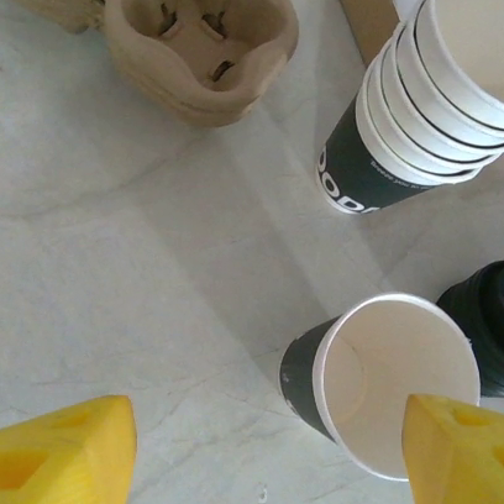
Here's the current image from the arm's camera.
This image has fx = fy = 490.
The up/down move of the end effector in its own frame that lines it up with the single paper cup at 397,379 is 0.14 metres down.
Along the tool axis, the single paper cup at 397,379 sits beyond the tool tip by 0.17 metres.
